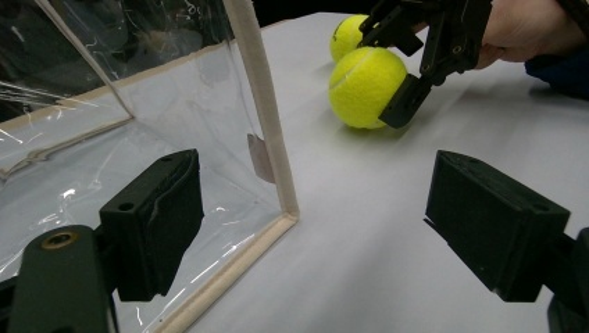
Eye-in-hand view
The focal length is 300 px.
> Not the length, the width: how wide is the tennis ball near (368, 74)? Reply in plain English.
Something like 5.3 centimeters.
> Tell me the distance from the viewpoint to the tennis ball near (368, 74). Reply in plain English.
I'd say 23.3 centimeters.
